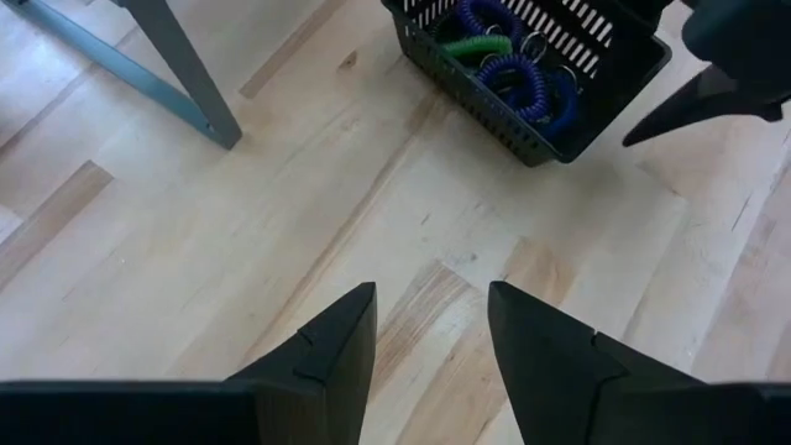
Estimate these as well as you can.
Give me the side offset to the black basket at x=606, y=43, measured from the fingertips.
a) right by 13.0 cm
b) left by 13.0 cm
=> a
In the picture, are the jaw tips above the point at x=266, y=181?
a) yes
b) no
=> b
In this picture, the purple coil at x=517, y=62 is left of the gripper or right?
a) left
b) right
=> b
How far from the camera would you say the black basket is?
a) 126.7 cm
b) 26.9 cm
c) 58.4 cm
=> b
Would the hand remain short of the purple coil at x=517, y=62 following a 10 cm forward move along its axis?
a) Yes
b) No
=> a
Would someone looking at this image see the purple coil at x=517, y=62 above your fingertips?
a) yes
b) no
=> a
